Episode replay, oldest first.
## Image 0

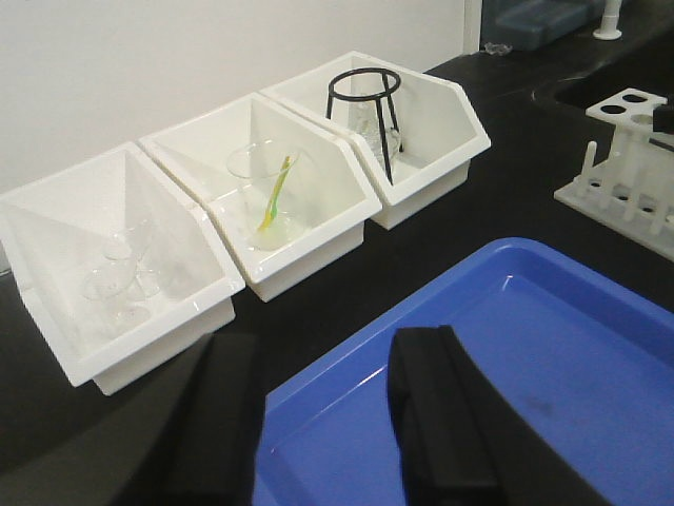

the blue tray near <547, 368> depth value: 42 cm
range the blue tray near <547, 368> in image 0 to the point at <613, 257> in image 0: 16 cm
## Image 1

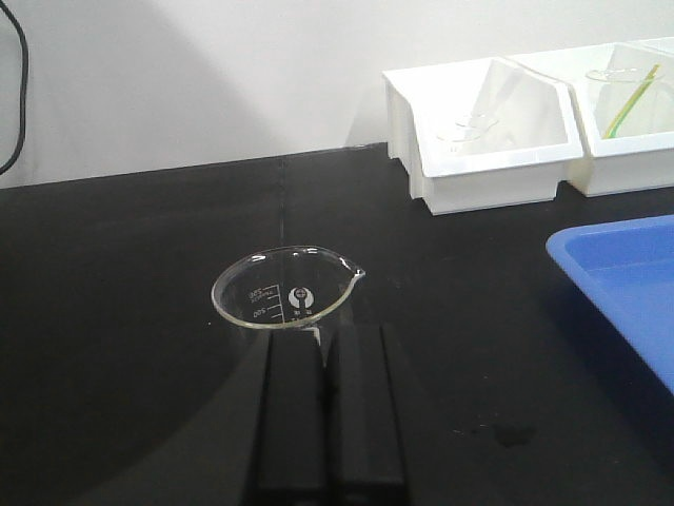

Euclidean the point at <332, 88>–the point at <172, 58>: 22 cm
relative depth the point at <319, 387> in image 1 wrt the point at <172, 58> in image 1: -62 cm
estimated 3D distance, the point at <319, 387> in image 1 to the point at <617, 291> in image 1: 38 cm
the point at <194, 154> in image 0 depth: 62 cm
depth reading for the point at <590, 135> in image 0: 68 cm
